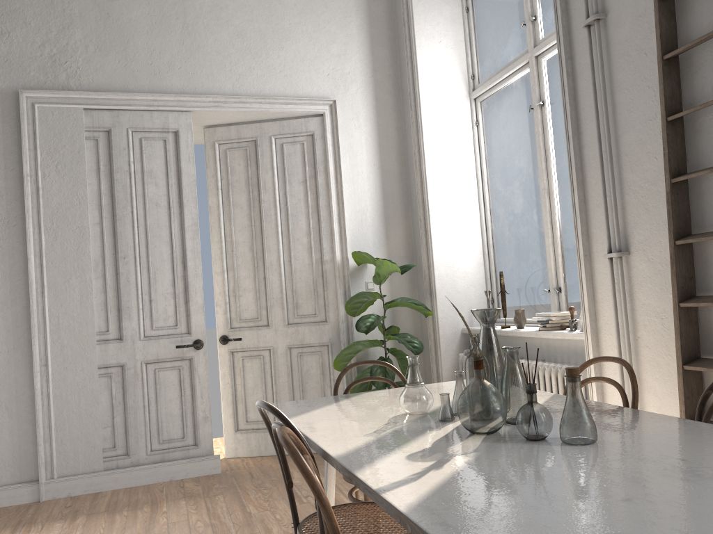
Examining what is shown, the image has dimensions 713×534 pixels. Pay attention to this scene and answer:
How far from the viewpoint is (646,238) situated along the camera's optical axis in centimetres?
282

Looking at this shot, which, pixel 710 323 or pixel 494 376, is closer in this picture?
pixel 494 376

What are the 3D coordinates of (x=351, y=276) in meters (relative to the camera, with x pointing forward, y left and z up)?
(5.16, 0.04, -0.03)

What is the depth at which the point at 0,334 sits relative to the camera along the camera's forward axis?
4.33 meters

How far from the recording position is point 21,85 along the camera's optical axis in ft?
14.7

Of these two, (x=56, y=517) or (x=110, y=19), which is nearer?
(x=56, y=517)

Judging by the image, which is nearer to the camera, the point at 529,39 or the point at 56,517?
the point at 56,517

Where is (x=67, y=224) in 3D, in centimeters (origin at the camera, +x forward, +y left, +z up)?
(451, 211, 35)

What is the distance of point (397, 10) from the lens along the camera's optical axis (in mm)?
5393

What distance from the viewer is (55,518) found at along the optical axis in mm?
3913

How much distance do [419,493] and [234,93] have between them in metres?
4.20

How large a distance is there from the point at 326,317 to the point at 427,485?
3694mm

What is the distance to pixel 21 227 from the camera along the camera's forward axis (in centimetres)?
442

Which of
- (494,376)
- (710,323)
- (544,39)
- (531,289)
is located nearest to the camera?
(494,376)

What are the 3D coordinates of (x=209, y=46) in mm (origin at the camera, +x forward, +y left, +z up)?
(4924, 1169, 1800)

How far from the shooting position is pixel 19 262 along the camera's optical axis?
4.40 meters

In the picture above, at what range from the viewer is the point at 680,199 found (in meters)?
2.56

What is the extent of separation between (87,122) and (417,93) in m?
2.58

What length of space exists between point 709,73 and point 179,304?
375 cm

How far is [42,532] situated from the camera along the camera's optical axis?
3.66 m

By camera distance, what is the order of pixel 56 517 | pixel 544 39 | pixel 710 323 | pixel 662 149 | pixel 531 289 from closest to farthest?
pixel 710 323, pixel 662 149, pixel 56 517, pixel 544 39, pixel 531 289

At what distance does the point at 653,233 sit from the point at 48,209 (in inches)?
156

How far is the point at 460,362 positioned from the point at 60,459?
3.02m
